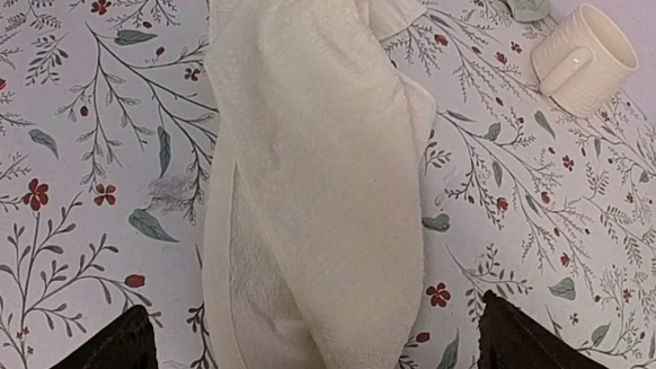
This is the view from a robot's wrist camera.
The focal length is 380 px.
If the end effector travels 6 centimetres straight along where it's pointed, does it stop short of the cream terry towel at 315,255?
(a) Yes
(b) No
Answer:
a
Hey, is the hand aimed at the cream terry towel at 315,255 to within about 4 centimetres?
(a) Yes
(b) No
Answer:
b
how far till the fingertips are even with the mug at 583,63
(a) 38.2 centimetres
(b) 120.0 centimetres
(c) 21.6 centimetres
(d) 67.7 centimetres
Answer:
c
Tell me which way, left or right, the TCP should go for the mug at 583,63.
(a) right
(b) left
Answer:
a
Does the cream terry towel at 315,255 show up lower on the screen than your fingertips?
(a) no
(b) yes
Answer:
a
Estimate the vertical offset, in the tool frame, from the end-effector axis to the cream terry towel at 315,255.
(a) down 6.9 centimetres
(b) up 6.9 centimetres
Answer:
a
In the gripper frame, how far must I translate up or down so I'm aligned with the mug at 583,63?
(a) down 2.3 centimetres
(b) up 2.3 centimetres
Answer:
b
